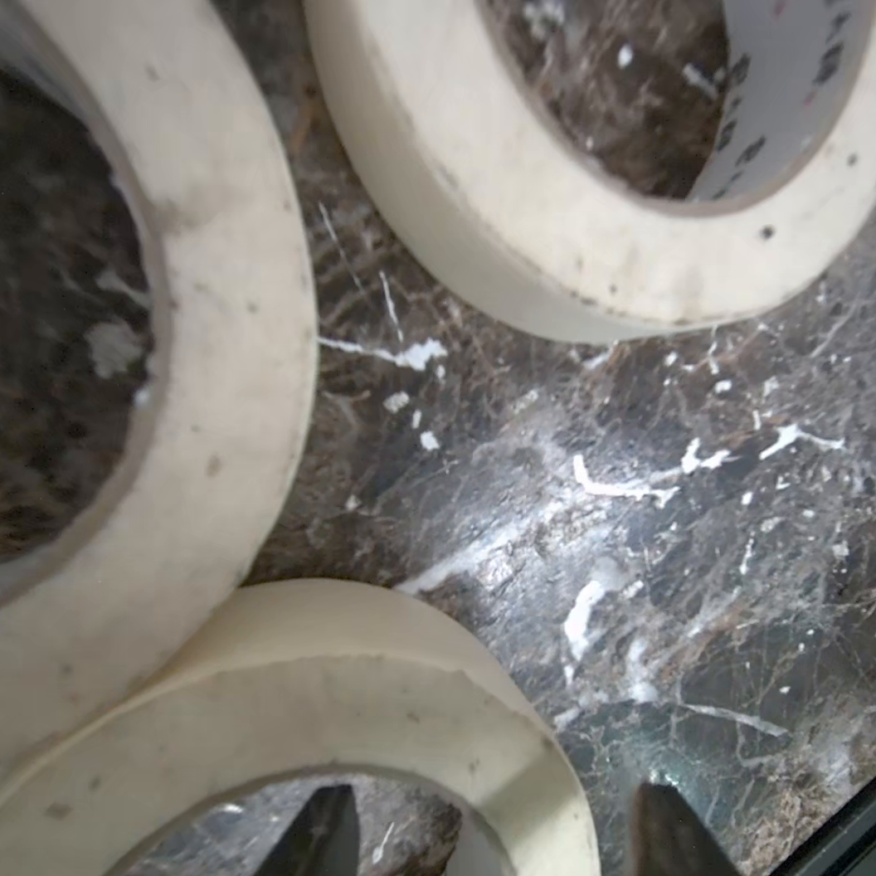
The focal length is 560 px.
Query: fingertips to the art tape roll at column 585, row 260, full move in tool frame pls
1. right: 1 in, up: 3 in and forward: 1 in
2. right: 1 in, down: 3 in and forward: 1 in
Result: 1.
